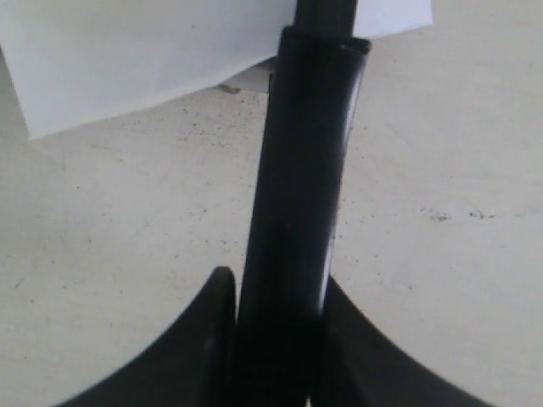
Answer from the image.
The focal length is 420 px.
Closer to the jaws, the paper at (127, 59) or is it the thick black handle at (305, 170)?
Answer:
thick black handle
